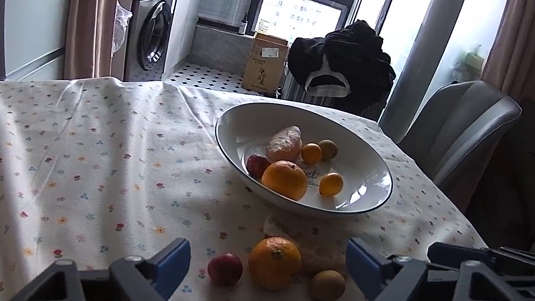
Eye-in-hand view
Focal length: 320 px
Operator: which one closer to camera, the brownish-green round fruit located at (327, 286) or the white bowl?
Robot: The brownish-green round fruit.
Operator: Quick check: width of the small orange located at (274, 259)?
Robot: About 0.035 m.
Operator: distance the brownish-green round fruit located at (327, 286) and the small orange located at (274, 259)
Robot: About 0.047 m.
